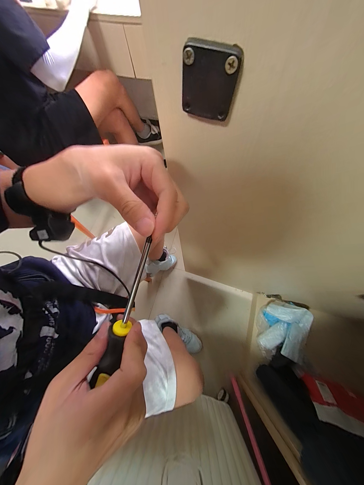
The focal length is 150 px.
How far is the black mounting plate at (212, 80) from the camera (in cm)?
10.1
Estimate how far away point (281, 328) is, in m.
0.681
